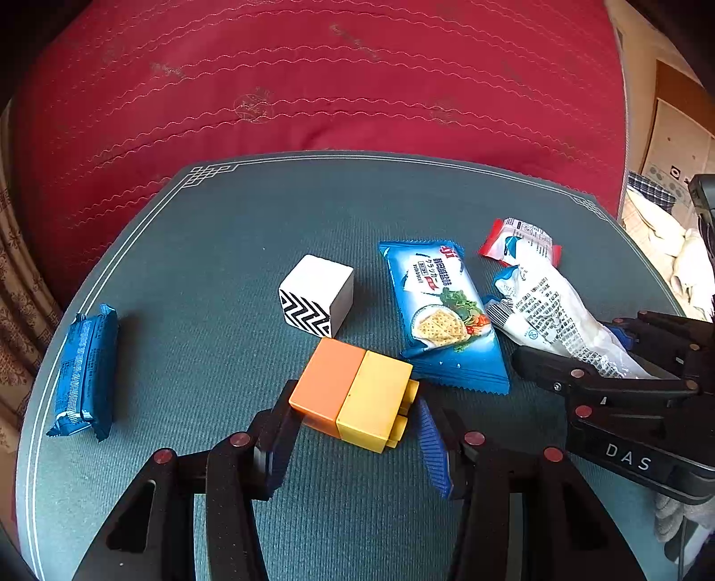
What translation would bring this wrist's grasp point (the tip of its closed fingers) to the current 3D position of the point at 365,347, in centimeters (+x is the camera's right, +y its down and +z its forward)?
(0.4, -1.7, 2.1)

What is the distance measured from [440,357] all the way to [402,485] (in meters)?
0.06

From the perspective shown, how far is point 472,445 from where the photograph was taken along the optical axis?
7.4 centimetres

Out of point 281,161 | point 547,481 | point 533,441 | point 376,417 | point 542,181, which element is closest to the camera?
point 547,481

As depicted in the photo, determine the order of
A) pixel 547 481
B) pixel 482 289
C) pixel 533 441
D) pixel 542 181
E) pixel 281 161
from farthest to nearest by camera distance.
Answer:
pixel 542 181 → pixel 281 161 → pixel 482 289 → pixel 533 441 → pixel 547 481

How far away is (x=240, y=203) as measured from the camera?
0.26 metres

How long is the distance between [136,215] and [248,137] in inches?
8.81

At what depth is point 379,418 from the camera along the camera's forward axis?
0.09 metres

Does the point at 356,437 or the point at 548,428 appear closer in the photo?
the point at 356,437

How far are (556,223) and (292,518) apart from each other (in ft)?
1.29

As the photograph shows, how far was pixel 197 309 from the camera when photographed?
163mm

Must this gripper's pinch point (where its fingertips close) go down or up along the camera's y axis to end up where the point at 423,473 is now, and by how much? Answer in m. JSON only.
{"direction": "down", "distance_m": 0.038}

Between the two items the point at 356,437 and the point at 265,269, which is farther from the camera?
the point at 265,269

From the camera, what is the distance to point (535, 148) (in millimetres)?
399

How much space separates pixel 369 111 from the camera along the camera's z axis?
1.194ft

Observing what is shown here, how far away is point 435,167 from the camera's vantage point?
13.46 inches

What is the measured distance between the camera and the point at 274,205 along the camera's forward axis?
24.9cm

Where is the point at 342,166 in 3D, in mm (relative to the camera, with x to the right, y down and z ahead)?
(-22, -194, 322)

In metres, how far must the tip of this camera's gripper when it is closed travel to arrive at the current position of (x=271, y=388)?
0.04

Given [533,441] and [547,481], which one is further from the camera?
[533,441]

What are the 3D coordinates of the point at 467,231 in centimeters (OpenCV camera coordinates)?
(10.0, -7.7, 23.4)

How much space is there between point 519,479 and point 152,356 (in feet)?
0.64

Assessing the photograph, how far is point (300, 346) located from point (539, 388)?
14.3 cm

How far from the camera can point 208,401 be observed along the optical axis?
0.12 metres

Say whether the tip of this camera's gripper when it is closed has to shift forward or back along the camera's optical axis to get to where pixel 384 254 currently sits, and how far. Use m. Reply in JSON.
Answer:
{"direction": "forward", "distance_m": 0.048}

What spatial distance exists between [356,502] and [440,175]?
1.194 feet

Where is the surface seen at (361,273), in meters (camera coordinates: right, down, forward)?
(0.001, -0.029, 0.190)
